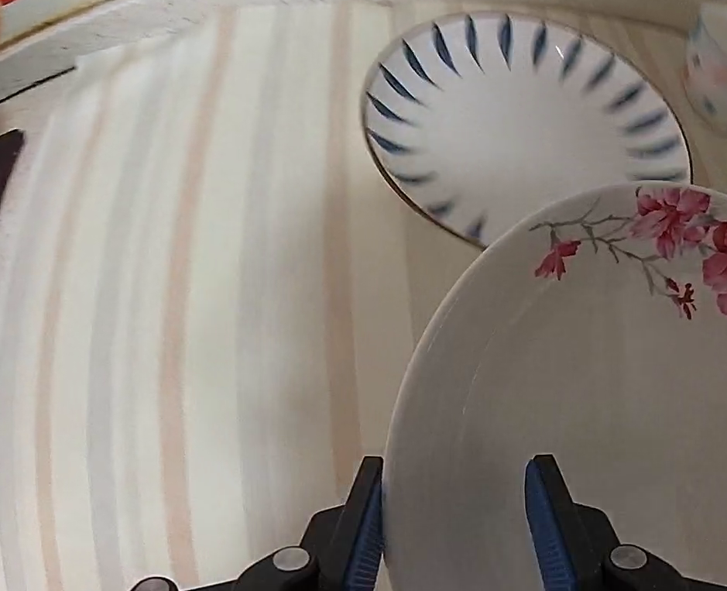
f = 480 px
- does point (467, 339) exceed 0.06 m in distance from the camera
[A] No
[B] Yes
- B
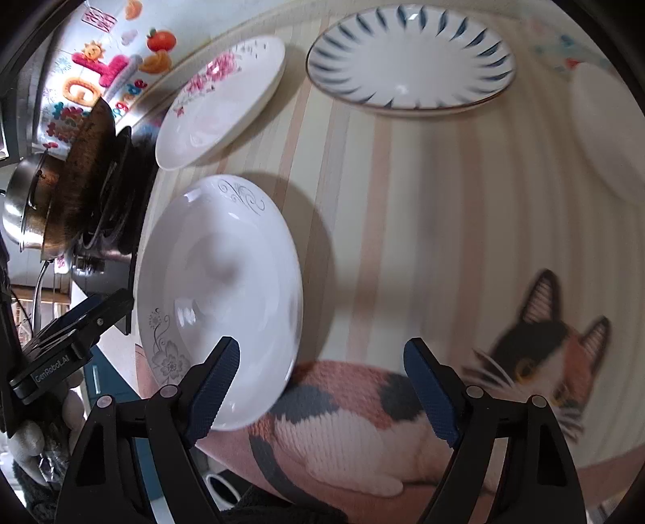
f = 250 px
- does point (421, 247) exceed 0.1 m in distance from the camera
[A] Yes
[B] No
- A
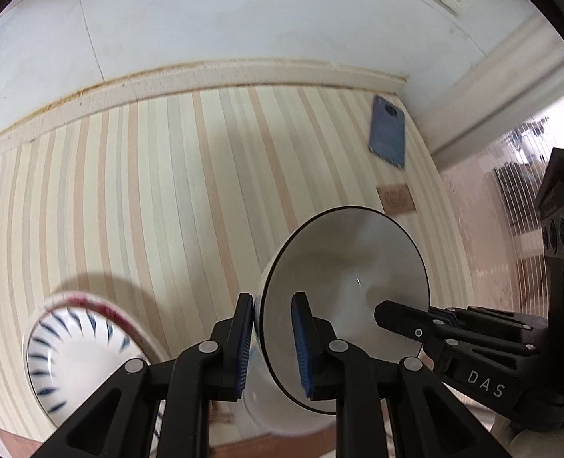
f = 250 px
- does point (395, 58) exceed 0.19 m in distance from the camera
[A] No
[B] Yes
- B
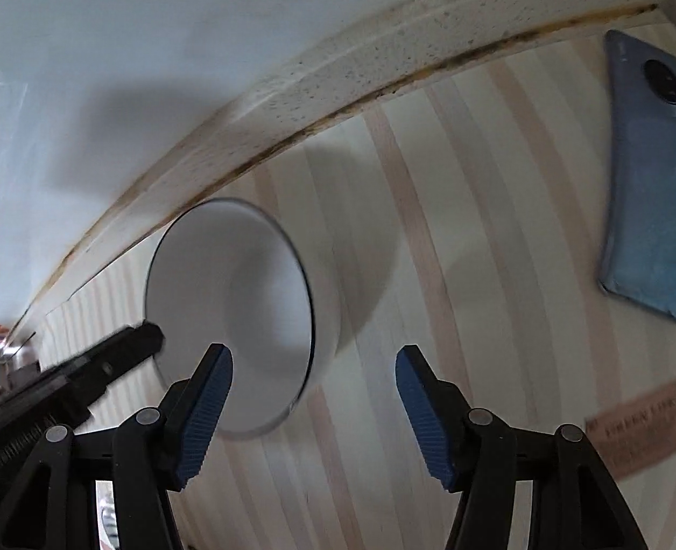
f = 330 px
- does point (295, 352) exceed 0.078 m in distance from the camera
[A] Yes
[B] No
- A
